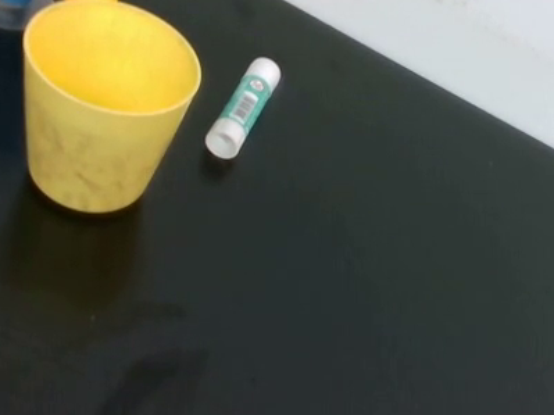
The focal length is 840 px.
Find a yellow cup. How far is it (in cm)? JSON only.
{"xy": [113, 75], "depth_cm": 43.9}
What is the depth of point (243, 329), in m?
0.431
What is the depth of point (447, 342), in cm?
48.7
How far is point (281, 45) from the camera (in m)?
0.601
